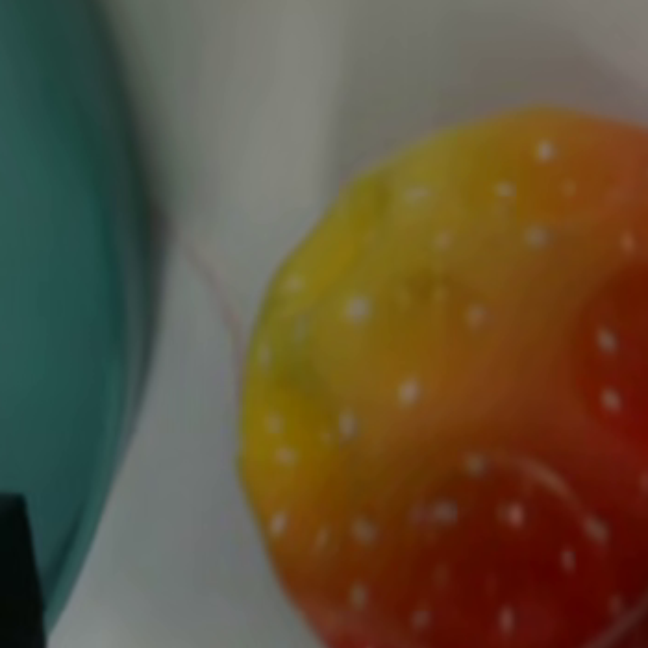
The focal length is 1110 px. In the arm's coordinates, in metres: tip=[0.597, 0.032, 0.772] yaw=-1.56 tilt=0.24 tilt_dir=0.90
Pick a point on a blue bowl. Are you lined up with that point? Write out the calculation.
Blue bowl: pixel (10, 252)
Spot straight below the gripper: (497, 578)
Offset right in the image ≈ -0.082 m
Offset up in the image ≈ 0.023 m
Image right, in the arm's axes = (cos(yaw), sin(yaw)) = (cos(-1.56), sin(-1.56)) = (0.011, -1.000)
Image up, in the arm's axes = (-sin(yaw), cos(yaw)) = (1.000, 0.011)
Move = offset right × image right + offset up × image up = -0.082 × (0.011, -1.000) + 0.023 × (1.000, 0.011) = (0.022, 0.082) m
New position = tip + move = (0.597, 0.032) + (0.022, 0.082) = (0.619, 0.114) m
Distance to move = √(0.022² + 0.082²) = 0.085 m
Lined up (within 0.02 m)? 0.085 ≥ 0.02, so no
